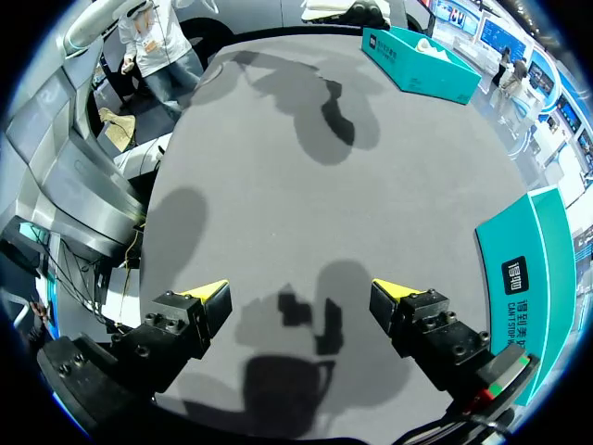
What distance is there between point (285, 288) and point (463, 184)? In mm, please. Around 383mm.
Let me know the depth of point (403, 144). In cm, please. Approximately 33.4cm.
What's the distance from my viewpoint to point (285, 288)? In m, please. Its depth is about 0.242m.
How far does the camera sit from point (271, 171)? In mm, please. Around 318mm.
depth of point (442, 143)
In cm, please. Its depth is about 33.6cm.
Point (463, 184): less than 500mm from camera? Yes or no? Yes
